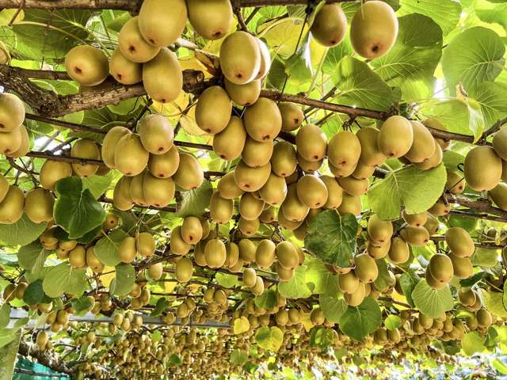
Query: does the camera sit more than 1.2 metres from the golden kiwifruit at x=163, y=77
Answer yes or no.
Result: No.
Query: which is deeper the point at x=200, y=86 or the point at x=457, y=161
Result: The point at x=457, y=161.
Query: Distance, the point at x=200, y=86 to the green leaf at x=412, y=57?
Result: 0.31 metres.
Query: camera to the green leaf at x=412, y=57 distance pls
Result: 0.84 metres.
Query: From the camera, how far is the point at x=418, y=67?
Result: 0.85 metres.
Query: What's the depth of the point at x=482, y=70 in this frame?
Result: 0.86 metres.
